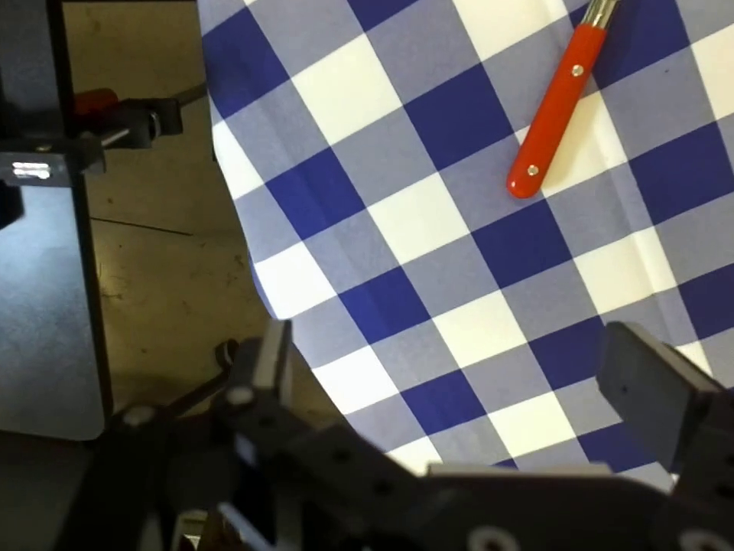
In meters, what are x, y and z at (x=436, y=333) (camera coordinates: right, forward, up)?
(0.044, 0.359, -0.037)

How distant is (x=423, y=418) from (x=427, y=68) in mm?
228

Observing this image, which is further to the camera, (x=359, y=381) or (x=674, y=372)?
(x=359, y=381)

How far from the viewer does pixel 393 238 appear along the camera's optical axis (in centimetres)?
33.2

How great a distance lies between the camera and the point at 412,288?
346 millimetres

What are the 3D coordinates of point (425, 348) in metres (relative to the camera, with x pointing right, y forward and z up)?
(0.037, 0.364, -0.047)

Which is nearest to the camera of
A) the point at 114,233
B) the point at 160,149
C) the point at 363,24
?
the point at 363,24

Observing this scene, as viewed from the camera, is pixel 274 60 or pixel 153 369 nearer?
pixel 274 60

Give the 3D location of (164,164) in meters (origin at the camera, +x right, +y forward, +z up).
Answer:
(-0.428, 1.166, 0.236)

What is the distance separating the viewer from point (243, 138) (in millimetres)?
312

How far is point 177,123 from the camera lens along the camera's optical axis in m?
0.36

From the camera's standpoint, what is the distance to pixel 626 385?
0.15 m

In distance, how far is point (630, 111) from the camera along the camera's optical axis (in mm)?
296

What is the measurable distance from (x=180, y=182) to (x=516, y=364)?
0.99m

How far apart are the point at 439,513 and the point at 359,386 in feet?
1.00

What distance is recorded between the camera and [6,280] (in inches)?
13.45

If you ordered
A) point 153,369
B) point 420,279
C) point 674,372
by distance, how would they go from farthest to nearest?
point 153,369 → point 420,279 → point 674,372

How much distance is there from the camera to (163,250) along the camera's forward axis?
126.3 centimetres

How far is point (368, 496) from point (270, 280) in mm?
274

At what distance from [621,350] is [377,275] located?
0.20 metres

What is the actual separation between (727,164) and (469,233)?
0.14m

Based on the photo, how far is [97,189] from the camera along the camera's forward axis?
1208 millimetres
